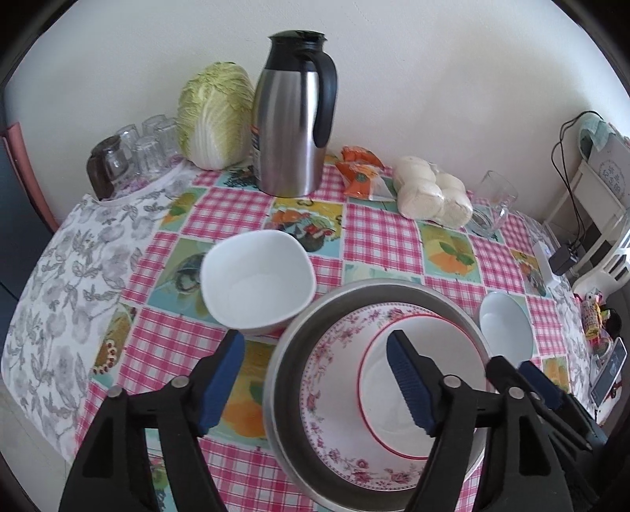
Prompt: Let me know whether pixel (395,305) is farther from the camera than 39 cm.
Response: nope

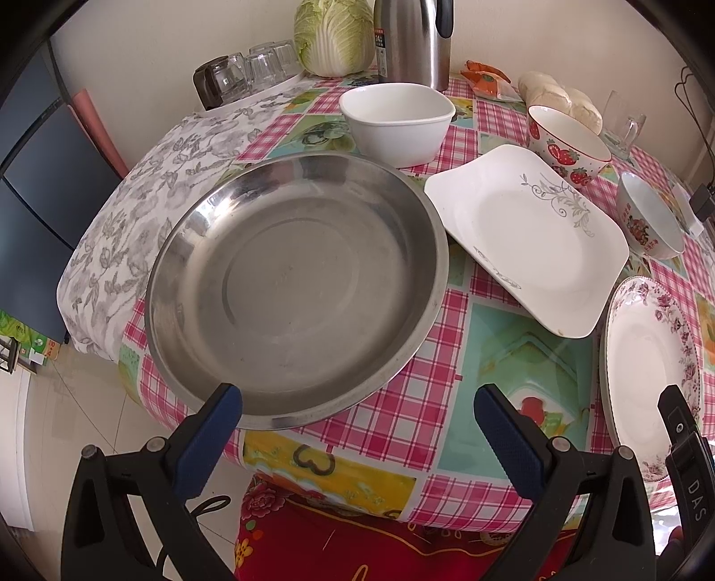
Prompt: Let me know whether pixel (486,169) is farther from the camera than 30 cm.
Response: nope

